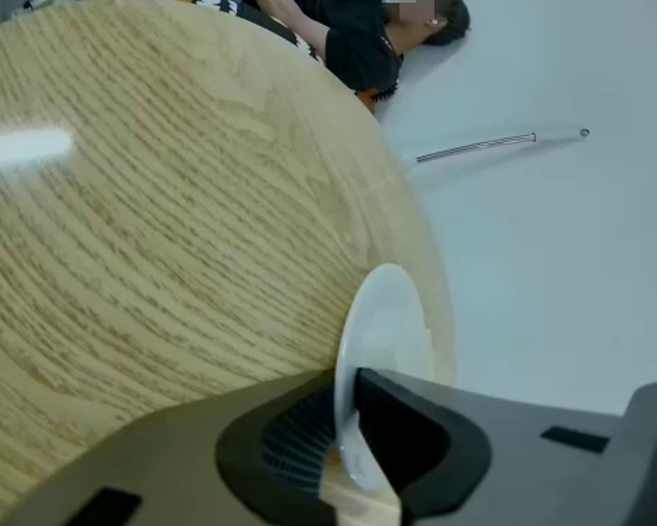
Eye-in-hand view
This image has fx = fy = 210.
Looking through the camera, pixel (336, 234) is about 0.123 m away.
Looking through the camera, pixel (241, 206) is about 0.082 m away.
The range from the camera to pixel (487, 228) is 0.501 m.
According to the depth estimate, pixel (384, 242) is 0.167 m from the camera.
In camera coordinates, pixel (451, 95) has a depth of 0.477 m.
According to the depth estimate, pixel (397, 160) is 0.229 m from the camera.
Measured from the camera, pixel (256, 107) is 0.091 m away.
